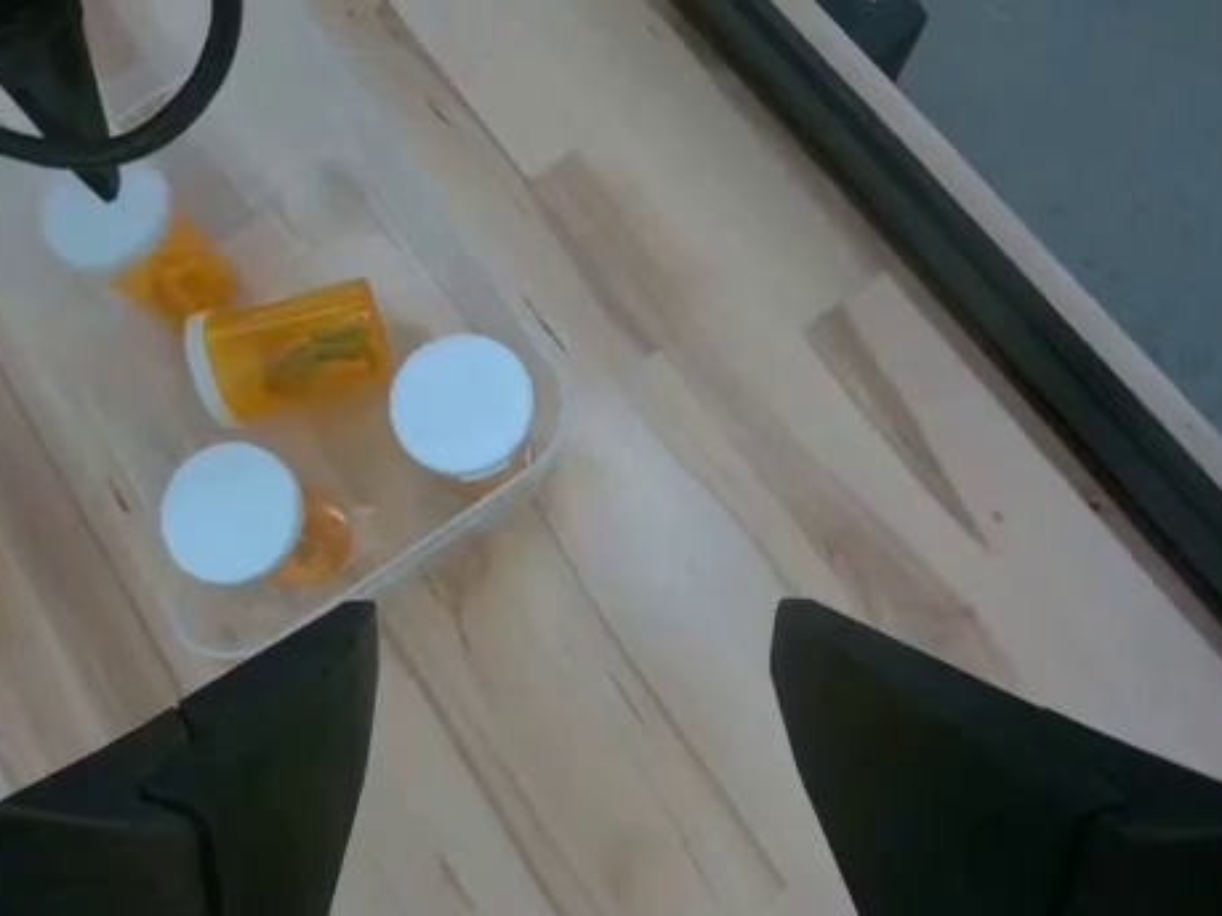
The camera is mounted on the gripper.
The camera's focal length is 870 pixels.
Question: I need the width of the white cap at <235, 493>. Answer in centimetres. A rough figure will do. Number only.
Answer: 5

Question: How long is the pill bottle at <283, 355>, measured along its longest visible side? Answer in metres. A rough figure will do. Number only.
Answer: 0.07

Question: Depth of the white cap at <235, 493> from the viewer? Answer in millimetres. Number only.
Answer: 272

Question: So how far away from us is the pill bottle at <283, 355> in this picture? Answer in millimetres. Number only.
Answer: 315

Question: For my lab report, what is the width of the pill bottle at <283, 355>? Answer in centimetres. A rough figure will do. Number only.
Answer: 4

